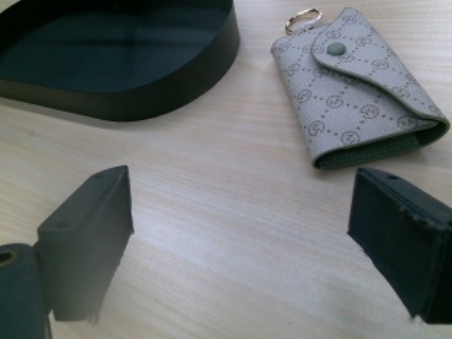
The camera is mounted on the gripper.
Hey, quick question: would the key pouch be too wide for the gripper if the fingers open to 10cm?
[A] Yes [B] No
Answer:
B
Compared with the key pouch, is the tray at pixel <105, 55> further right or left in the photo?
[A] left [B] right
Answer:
A
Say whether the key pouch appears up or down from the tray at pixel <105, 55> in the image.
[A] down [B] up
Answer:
A
